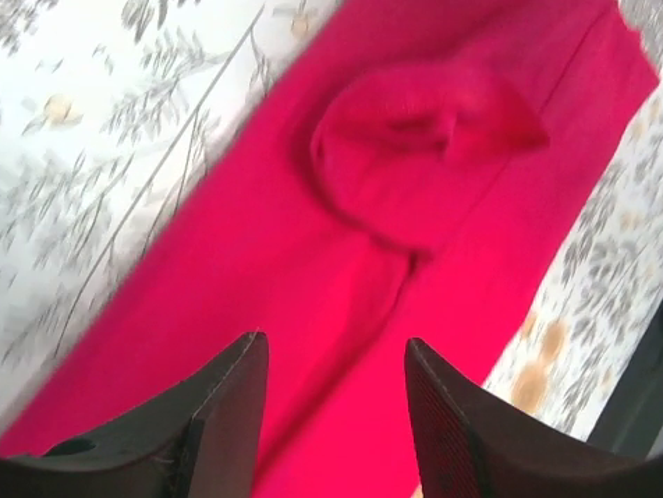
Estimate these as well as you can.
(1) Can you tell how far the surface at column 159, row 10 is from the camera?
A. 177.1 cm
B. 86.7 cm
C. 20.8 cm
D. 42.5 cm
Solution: C
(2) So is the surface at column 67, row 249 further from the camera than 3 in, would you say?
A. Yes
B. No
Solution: A
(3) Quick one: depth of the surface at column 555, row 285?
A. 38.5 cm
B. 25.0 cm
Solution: A
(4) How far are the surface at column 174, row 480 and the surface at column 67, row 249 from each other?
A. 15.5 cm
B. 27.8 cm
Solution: A
